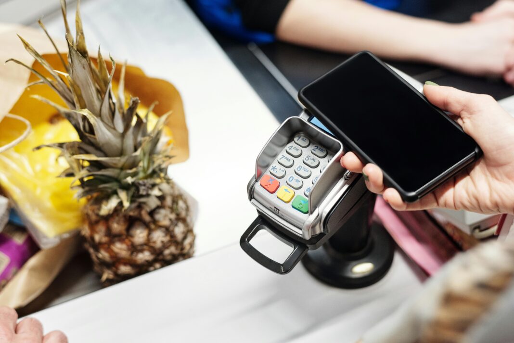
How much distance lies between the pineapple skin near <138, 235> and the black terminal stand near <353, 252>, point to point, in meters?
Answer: 0.216 meters
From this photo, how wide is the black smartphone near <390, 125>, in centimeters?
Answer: 7.7 centimeters
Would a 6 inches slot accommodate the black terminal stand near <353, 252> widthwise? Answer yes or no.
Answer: yes
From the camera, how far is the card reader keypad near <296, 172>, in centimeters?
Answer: 58.7 centimeters
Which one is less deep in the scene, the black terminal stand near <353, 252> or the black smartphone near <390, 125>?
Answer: the black smartphone
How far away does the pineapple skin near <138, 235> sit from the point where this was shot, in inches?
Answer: 26.7 inches
